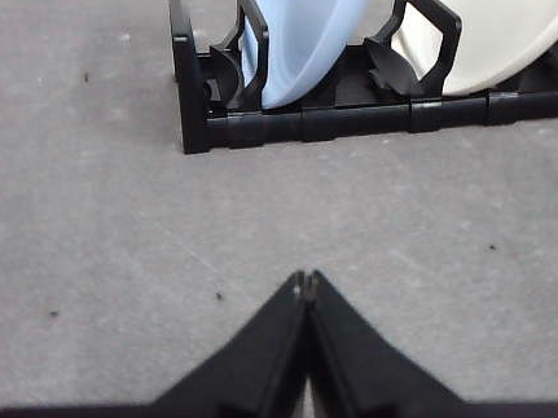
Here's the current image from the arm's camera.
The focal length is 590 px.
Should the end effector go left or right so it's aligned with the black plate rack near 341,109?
right
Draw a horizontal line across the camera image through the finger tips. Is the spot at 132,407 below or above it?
below
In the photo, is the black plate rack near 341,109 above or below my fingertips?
above
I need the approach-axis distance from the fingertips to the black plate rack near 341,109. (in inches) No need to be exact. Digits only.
11
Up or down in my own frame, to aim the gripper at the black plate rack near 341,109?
down
